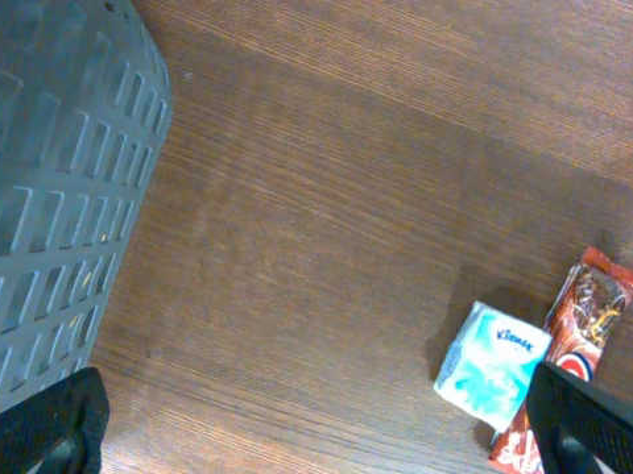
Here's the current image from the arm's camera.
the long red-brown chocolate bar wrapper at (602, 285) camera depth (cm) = 30
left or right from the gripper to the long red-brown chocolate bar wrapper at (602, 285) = right
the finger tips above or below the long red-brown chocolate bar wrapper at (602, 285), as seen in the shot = below
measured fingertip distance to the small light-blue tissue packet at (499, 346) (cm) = 24
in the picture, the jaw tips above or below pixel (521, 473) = above
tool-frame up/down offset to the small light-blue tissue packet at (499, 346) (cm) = down: 12
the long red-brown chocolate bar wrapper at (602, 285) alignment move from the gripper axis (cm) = right: 20, then down: 9
